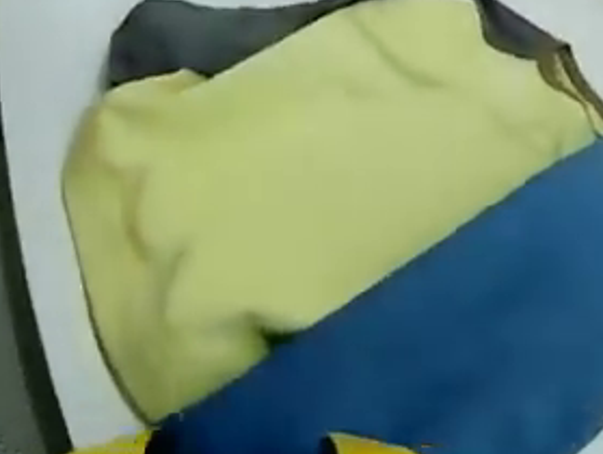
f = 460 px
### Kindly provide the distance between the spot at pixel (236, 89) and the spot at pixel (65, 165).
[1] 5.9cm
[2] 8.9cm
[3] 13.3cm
[2]

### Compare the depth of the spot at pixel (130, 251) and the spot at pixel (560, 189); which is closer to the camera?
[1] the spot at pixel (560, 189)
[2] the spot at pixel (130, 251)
[2]

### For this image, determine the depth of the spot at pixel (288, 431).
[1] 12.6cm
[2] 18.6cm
[1]

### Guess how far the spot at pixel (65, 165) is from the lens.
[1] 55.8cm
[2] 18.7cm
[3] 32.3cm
[2]

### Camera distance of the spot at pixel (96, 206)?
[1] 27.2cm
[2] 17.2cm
[2]

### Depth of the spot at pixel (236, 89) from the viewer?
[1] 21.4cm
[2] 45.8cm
[1]

